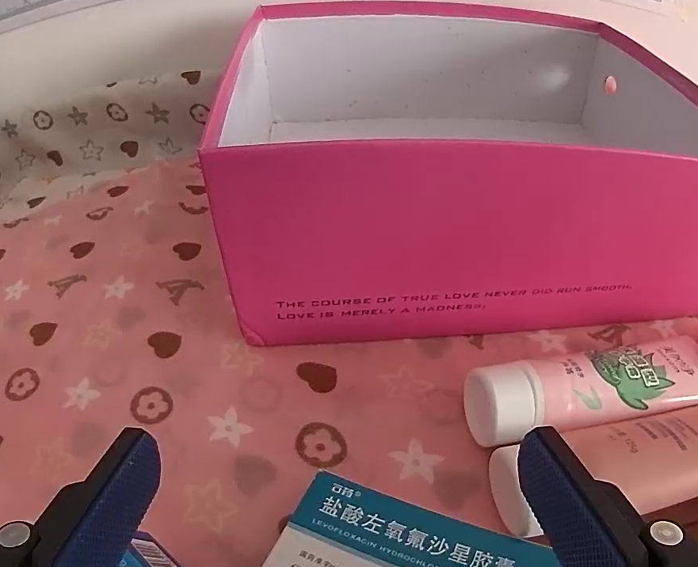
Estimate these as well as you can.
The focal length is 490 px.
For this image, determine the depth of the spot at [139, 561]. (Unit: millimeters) 113
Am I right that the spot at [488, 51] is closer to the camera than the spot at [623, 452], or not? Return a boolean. false
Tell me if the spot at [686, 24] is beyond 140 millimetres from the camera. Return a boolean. true
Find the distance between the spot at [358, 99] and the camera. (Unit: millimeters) 371
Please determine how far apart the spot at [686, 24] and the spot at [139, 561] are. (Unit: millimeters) 557
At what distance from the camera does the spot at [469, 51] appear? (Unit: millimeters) 345
